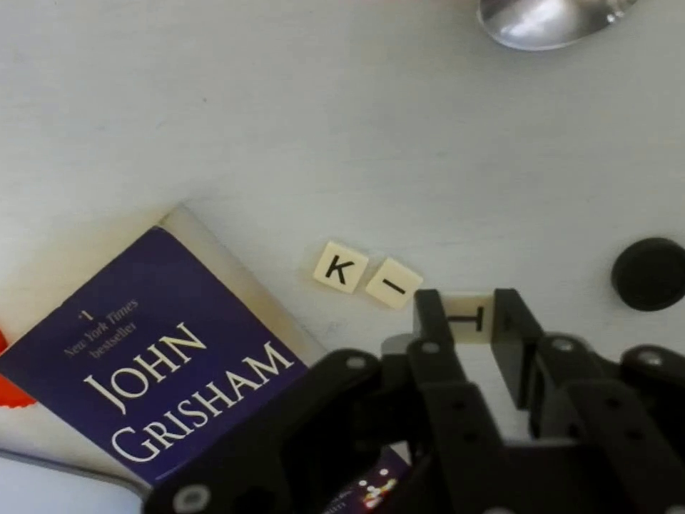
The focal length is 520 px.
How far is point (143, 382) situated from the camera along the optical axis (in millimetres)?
215

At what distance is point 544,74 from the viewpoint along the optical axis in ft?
0.595

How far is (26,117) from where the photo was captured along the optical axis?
202 mm

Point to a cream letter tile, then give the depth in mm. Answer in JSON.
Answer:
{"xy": [469, 318], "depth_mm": 162}

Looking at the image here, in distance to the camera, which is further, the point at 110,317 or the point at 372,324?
the point at 372,324

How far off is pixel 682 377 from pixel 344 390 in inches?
2.87

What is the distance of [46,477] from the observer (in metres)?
0.267

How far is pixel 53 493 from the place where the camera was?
271mm

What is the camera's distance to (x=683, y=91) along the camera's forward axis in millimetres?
180

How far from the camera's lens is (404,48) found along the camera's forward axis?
0.595 ft

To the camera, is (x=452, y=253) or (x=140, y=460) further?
(x=140, y=460)

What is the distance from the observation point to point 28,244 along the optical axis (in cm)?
22.5

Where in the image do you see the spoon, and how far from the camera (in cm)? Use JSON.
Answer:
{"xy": [550, 22], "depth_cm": 15.5}

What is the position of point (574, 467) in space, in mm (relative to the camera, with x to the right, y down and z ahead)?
(40, 36, 87)

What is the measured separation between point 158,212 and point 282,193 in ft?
0.167

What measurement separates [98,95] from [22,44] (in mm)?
28

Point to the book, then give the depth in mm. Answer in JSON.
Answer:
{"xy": [166, 372], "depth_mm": 212}

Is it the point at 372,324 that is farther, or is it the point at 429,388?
the point at 372,324

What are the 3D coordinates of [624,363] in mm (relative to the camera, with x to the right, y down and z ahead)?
(66, 25, 118)

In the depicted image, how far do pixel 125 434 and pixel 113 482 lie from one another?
0.065 meters
